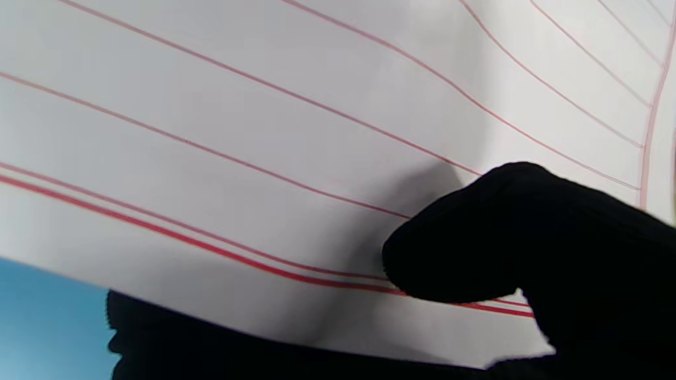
So how far away from us is the point at x=129, y=49 in this picture? (in inches) Roughly is fine.
around 3 inches

Give me the range from the camera to the point at x=324, y=136. (in inches) Roughly is fine.
around 4 inches

camera to the point at x=287, y=17 distance pls
(in inches) Roughly is fine.
around 4 inches

Need depth of the point at x=250, y=198 from the camera. (in inches) Roughly is fine.
around 4 inches

depth of the point at x=143, y=62
(in inches) Roughly is fine.
around 3 inches

Could you estimate how far the point at x=39, y=139 is from the camera? (in inches) Roughly is fine.
around 3 inches

Please report the distance between the lens and the point at x=8, y=98. (in inches) Roughly is fine.
around 3 inches

Please estimate how far the point at x=8, y=98 lies from the point at x=324, y=136. (in inches) Roughly is fine.
around 3 inches

